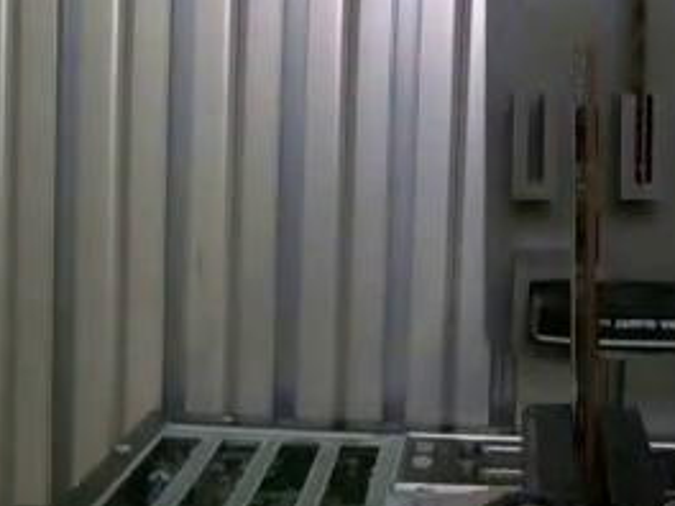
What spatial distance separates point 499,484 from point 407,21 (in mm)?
158

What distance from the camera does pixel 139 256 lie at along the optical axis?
14.93 inches

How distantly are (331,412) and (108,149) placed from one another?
12.3cm

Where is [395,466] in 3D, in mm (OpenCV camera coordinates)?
(20, 69, 341)

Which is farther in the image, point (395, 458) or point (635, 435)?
point (395, 458)

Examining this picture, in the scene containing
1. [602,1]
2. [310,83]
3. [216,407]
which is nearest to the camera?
[602,1]

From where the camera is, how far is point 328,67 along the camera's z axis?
35.8cm

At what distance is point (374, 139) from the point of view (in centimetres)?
36.0

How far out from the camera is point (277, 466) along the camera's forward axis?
344 mm

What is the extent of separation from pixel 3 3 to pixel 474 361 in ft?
0.686

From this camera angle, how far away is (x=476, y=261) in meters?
0.362

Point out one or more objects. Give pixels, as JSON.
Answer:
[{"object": "ram", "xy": [586, 221]}]

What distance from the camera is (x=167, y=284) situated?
38.0 cm

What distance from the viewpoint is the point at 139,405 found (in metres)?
0.389

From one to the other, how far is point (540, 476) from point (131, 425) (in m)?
0.273

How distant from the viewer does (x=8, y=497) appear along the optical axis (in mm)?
401

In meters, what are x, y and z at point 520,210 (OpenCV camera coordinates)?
(0.064, -0.015, 0.352)
